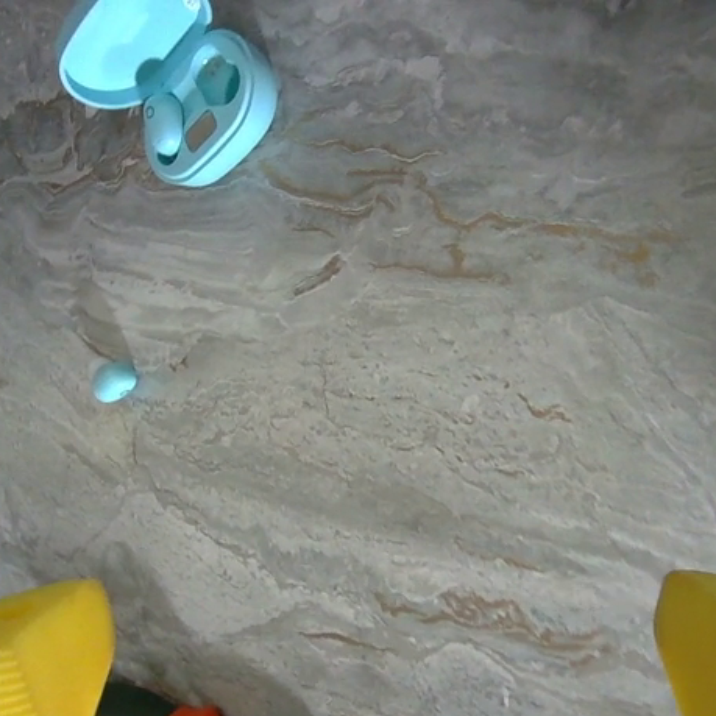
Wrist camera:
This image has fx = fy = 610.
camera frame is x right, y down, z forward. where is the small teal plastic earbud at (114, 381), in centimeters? (-11.4, 0.3, 26.2)
